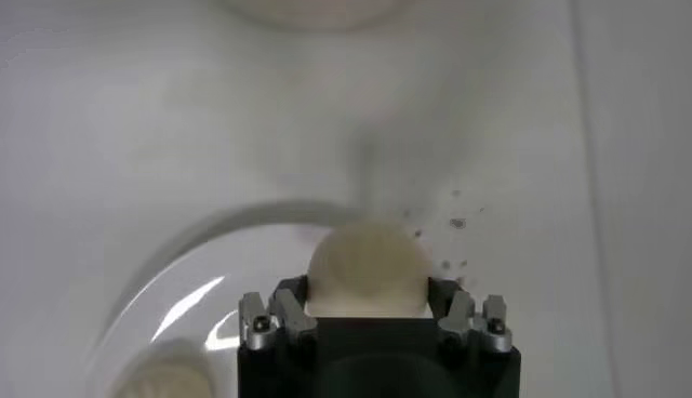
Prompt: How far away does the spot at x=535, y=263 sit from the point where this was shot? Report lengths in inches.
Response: 14.6 inches

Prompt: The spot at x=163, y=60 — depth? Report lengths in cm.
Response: 34.8 centimetres

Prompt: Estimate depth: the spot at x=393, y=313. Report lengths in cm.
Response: 22.5 centimetres

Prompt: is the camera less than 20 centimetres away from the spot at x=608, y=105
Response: nope

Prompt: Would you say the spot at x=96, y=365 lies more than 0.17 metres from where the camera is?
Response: yep

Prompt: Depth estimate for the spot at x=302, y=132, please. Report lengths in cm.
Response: 35.6 centimetres

